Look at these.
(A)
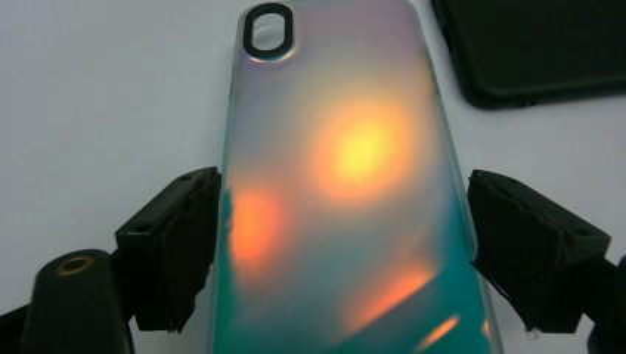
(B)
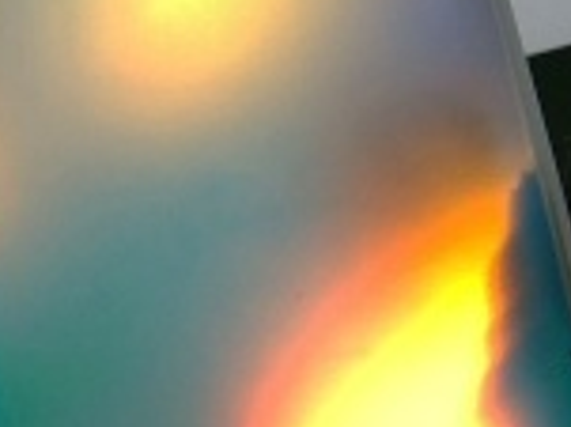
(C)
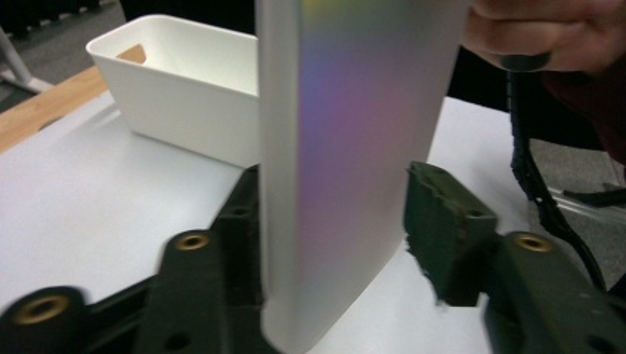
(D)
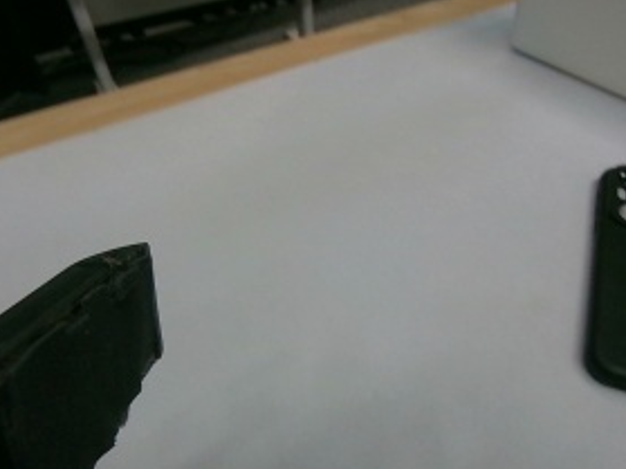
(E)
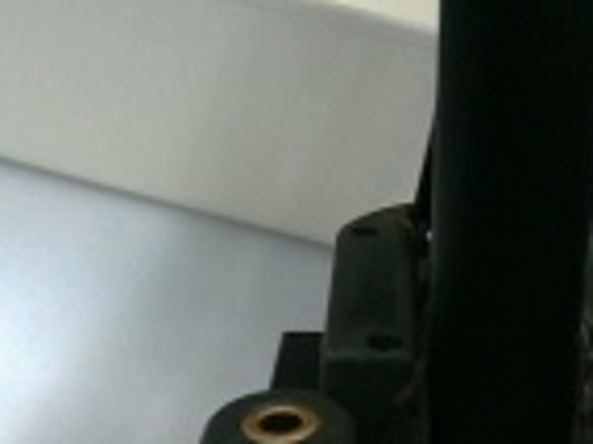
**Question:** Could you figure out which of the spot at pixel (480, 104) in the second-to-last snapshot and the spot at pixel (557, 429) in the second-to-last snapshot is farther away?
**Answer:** spot at pixel (480, 104) in the second-to-last snapshot

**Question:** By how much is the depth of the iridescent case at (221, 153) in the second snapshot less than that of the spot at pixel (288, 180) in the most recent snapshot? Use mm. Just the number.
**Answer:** 180

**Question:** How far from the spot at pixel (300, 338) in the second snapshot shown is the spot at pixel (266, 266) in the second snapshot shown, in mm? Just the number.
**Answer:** 8

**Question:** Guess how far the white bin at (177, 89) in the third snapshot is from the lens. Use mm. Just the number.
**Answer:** 270

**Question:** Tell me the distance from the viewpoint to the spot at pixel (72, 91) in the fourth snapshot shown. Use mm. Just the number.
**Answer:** 1776

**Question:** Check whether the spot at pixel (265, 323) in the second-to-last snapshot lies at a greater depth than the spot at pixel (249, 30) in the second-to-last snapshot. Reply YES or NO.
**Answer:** NO

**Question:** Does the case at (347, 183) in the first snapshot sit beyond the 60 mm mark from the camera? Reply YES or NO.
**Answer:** YES

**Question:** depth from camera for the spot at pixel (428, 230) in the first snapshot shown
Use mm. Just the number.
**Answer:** 81

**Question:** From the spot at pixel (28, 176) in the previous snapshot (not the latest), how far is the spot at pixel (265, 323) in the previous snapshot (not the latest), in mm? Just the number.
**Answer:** 213

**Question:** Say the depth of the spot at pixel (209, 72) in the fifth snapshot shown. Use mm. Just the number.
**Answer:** 244

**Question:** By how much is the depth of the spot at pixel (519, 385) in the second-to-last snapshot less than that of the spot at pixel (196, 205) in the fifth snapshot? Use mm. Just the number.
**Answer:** 81

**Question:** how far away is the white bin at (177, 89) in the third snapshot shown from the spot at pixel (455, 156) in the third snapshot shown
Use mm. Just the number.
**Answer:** 294

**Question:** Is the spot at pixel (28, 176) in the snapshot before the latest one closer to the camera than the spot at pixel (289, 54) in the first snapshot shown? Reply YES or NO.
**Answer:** NO

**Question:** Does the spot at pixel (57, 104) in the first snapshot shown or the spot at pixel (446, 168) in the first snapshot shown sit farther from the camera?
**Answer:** spot at pixel (57, 104) in the first snapshot shown

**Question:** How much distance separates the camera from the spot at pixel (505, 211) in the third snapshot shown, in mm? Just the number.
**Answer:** 310

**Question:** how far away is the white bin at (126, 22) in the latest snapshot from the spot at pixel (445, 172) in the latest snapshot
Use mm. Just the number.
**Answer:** 186

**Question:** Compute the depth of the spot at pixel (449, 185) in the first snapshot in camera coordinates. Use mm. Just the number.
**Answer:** 86

